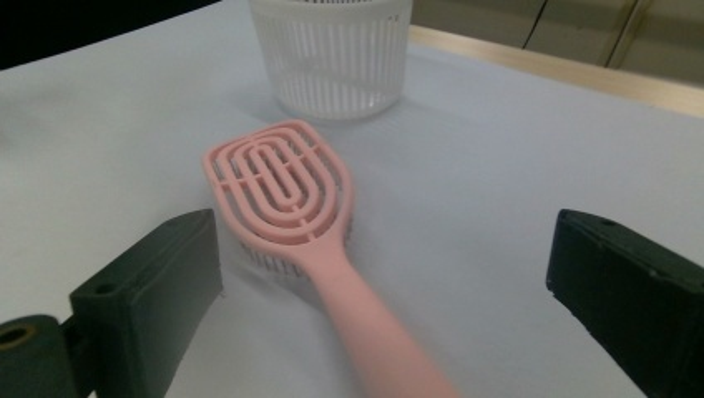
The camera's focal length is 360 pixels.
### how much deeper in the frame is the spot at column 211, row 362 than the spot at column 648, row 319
approximately 4.0 inches

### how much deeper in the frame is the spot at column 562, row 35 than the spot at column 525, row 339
approximately 43.2 inches

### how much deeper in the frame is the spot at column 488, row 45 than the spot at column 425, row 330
approximately 11.0 inches

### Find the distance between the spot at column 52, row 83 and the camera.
approximately 15.5 inches

